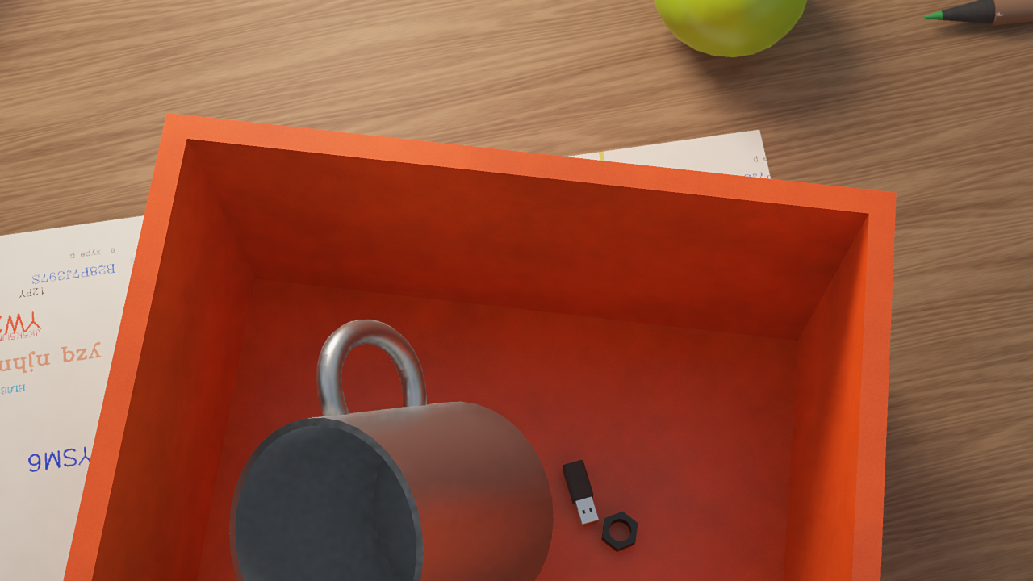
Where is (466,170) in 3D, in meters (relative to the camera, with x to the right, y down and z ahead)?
(-0.020, -0.049, 0.615)

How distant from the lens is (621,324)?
0.767 m

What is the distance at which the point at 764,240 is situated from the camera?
25.46 inches

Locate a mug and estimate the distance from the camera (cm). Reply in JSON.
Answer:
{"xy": [360, 507], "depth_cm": 65.3}

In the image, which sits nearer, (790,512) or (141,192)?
(790,512)

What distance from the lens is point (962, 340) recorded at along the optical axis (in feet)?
2.518

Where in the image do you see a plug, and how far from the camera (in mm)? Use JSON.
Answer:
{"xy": [580, 491], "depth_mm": 727}

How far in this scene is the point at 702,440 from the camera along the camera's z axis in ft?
2.450

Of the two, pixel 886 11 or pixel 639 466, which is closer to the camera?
pixel 639 466

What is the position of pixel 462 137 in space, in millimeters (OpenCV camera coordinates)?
(-29, -82, 807)

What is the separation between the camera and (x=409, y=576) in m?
0.651

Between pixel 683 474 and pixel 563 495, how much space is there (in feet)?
0.196

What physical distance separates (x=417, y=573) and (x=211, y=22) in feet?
1.330

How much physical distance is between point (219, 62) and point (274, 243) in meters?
0.150

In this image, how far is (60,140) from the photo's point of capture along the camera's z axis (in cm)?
80.8

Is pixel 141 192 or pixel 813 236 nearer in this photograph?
pixel 813 236

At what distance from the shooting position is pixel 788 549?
71.7cm

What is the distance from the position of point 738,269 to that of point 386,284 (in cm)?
18.3

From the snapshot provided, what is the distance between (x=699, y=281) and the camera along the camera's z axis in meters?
0.702
